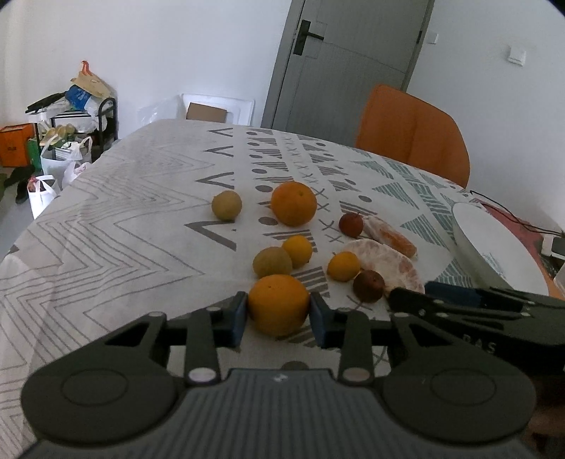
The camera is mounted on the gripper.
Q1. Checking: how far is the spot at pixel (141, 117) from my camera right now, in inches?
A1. about 51.4 in

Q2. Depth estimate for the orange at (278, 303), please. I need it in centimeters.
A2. about 13.2 cm

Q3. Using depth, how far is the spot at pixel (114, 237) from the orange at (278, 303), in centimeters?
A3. about 14.3 cm

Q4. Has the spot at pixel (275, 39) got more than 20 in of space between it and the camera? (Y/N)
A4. Y

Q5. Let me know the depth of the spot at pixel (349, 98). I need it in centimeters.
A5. about 148.6 cm

